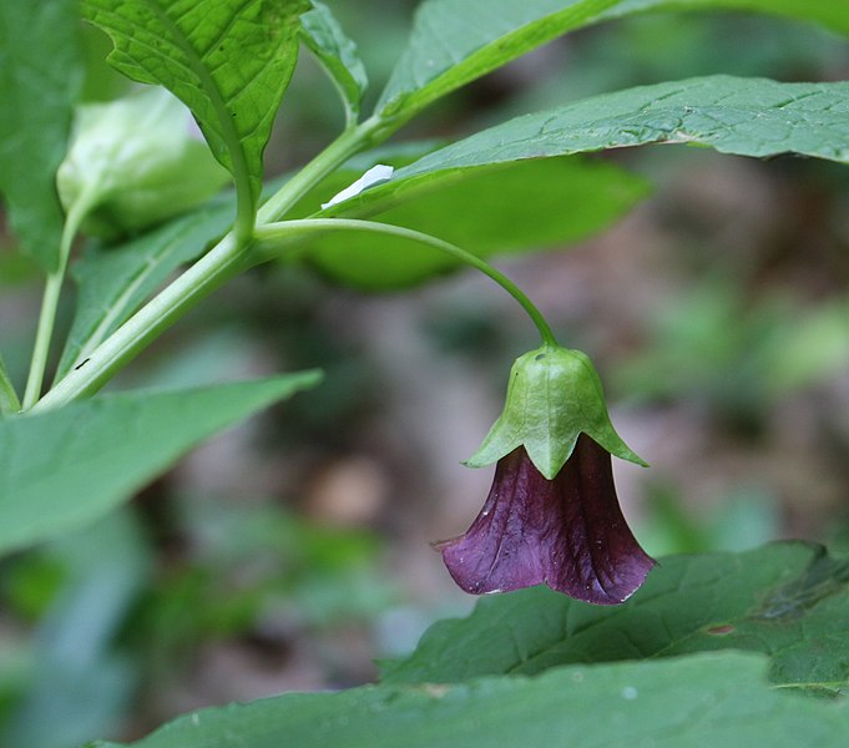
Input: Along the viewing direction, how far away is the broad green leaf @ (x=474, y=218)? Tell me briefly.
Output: Looks like 9.0 inches.
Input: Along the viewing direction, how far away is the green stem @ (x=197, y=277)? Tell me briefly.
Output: Looks like 6.5 inches.
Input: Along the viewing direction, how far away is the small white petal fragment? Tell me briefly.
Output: Looks like 6.6 inches.
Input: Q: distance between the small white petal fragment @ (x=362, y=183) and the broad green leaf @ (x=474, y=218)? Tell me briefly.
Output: That's roughly 2.5 inches.
